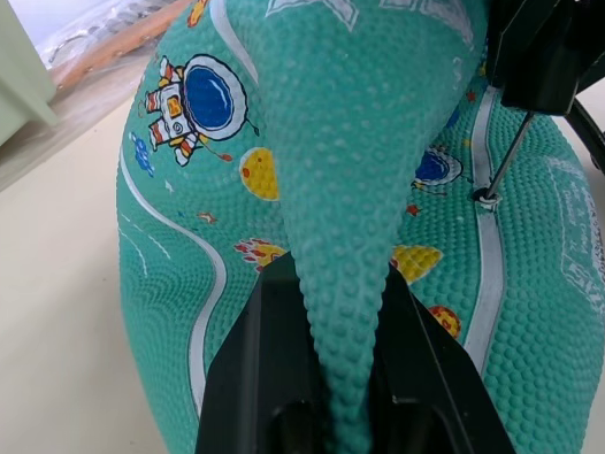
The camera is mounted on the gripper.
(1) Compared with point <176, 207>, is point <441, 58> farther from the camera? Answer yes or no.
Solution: no
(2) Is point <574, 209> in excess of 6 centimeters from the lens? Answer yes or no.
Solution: yes
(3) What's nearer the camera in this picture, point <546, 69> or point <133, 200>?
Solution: point <546, 69>
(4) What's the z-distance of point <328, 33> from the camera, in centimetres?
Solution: around 7.4 centimeters
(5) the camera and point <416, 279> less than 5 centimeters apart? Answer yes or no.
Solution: no
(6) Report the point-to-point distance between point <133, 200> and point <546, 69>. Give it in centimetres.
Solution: around 11.8 centimeters
